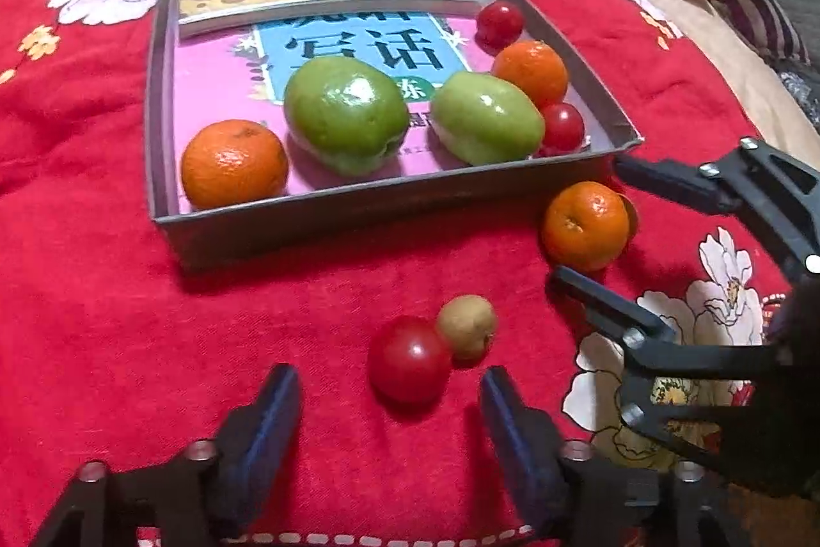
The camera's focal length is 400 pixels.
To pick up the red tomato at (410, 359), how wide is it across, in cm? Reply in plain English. For the red tomato at (410, 359), the width is 2.7 centimeters.
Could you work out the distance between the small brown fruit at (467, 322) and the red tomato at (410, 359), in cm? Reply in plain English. The distance from the small brown fruit at (467, 322) to the red tomato at (410, 359) is 2.6 centimeters.
